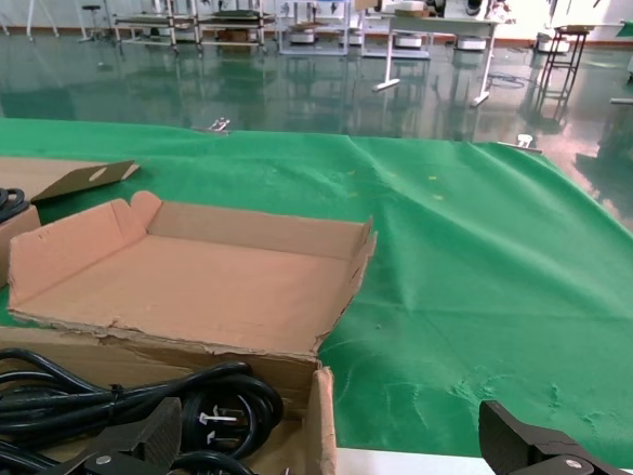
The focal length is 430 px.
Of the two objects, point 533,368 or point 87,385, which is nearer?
point 87,385

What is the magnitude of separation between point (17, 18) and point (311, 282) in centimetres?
600.9

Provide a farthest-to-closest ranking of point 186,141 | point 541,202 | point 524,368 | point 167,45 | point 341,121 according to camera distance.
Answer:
point 167,45, point 341,121, point 186,141, point 541,202, point 524,368

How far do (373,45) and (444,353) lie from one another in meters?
4.556

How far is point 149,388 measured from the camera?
253 mm

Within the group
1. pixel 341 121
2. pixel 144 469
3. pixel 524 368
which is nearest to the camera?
pixel 144 469

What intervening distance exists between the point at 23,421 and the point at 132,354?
2.65 inches

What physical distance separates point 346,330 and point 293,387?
0.300ft

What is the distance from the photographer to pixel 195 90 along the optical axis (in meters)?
3.381

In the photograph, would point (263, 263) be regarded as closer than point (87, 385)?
No

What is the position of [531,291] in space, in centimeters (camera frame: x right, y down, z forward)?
(19.6, 4.9, 38.3)

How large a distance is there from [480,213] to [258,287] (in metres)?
0.293

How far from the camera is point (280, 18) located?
172.26 inches

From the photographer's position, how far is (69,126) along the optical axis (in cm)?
74.8

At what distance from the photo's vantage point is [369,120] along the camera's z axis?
2.859m

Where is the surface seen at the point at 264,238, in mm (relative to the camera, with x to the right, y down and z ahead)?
(-53, 1, 434)

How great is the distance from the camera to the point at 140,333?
284 mm

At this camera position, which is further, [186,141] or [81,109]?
[81,109]

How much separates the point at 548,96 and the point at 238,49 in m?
3.058

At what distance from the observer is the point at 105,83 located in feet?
11.534

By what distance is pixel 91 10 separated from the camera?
4.567 m

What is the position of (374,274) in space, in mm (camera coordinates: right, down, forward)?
(56, 35, 405)

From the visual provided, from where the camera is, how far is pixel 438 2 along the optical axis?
295.2cm
